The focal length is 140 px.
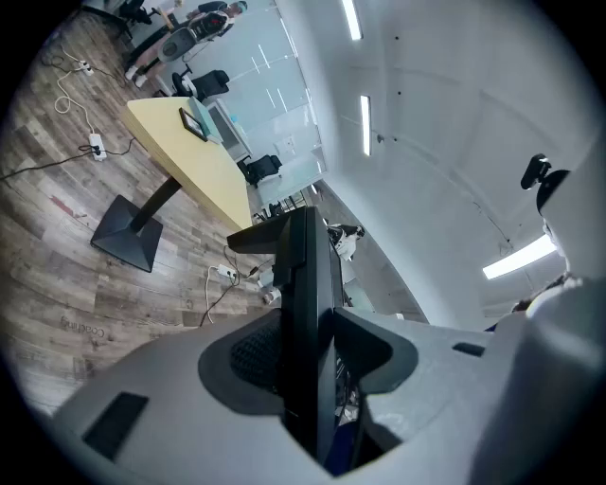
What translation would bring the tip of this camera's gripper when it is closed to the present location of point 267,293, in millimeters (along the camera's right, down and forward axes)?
(-520, 688, 1745)

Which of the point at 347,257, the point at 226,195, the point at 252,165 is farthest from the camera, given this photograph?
the point at 252,165

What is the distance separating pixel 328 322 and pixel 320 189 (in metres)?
5.170

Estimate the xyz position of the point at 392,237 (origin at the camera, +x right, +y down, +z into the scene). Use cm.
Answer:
(202.1, -4.2, 300.6)

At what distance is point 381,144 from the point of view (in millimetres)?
2707

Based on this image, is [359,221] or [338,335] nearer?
[338,335]

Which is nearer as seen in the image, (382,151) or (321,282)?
(321,282)

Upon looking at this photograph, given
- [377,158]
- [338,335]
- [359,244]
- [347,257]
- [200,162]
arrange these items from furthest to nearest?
[359,244] > [377,158] > [347,257] > [200,162] > [338,335]

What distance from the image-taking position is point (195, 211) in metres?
1.256

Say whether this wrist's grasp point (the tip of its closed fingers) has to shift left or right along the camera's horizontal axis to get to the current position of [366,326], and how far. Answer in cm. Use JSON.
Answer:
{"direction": "right", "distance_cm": 2.8}

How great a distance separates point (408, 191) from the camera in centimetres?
278.4

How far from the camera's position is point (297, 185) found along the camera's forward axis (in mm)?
4093

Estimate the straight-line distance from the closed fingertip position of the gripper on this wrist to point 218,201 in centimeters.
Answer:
46.6

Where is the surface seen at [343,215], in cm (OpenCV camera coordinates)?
(127.6, -78.9, 463.8)

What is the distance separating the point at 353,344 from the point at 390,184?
13.182 ft

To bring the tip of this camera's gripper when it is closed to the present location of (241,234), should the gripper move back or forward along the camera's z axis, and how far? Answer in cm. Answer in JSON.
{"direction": "forward", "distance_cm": 3.4}

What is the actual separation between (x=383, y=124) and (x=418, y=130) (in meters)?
0.773

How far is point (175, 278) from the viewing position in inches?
29.85

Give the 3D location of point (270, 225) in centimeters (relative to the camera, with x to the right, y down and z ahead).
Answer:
(-3.3, -1.2, 13.2)

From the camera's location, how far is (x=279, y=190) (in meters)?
3.994

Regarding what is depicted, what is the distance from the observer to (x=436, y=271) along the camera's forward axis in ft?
8.160

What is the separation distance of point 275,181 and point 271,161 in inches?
34.21

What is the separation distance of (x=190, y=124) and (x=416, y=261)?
383.0 centimetres

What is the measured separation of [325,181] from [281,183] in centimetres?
132.8

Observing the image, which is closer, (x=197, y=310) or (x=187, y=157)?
(x=187, y=157)

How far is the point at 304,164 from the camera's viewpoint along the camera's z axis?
3.622 m

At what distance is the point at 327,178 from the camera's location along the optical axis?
418.5 cm
